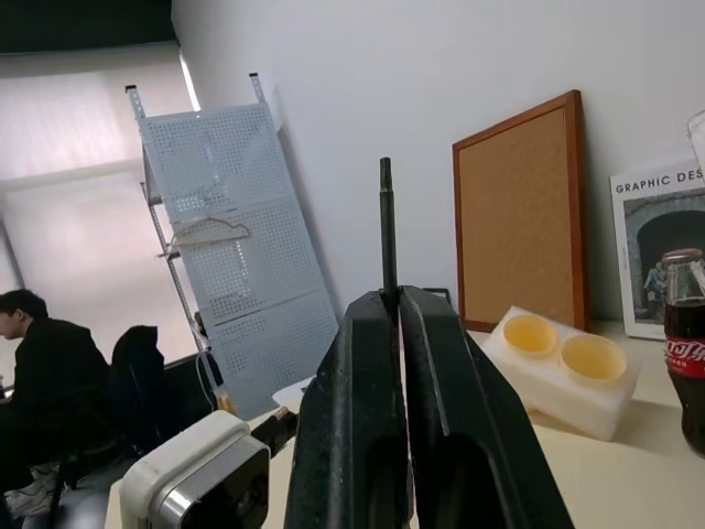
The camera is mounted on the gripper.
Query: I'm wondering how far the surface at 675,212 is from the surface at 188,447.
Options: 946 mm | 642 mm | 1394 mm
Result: 642 mm
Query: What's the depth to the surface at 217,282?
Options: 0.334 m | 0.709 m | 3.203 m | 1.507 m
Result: 1.507 m
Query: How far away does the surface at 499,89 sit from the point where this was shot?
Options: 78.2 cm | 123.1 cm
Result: 78.2 cm
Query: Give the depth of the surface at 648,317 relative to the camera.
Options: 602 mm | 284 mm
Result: 602 mm
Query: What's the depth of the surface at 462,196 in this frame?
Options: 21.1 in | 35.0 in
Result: 35.0 in
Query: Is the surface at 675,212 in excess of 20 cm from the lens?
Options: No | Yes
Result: Yes
